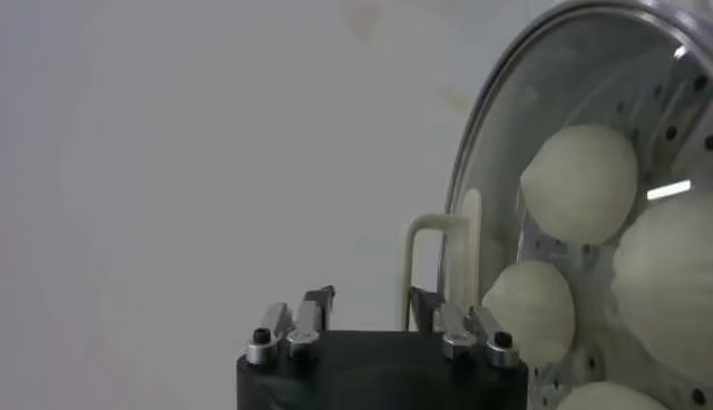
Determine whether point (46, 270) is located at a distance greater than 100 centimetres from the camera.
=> no
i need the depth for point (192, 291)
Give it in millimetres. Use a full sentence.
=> The camera is separated from point (192, 291) by 509 millimetres.
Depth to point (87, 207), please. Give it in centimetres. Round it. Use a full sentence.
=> Seen from the camera, point (87, 207) lies at a depth of 54 centimetres.
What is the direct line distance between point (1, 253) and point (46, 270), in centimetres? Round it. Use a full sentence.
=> As the crow flies, point (1, 253) to point (46, 270) is 7 centimetres.
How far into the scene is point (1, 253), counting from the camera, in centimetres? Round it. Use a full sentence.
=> Point (1, 253) appears at a camera distance of 52 centimetres.
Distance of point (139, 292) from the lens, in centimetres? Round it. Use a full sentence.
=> The z-distance from the camera to point (139, 292) is 51 centimetres.
